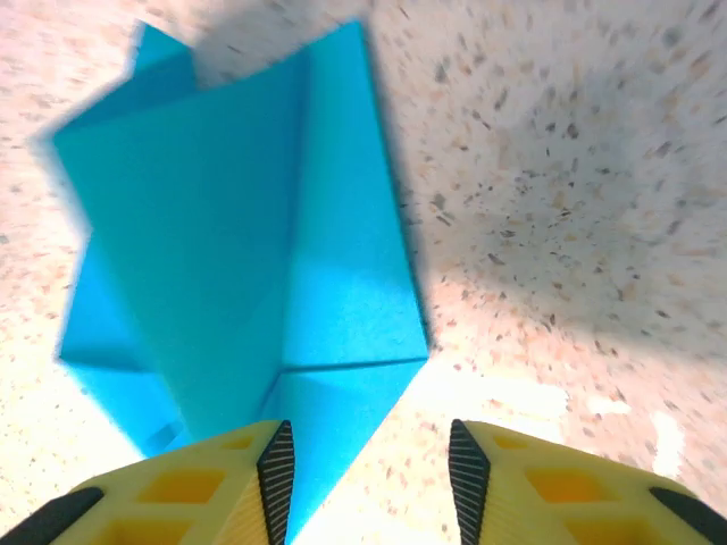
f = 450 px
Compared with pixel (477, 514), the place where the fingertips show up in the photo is higher.
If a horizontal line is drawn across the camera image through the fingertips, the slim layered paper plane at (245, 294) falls above it.
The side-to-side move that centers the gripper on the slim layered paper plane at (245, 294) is 3.5 centimeters left.
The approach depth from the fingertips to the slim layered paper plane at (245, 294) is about 4.0 centimeters.
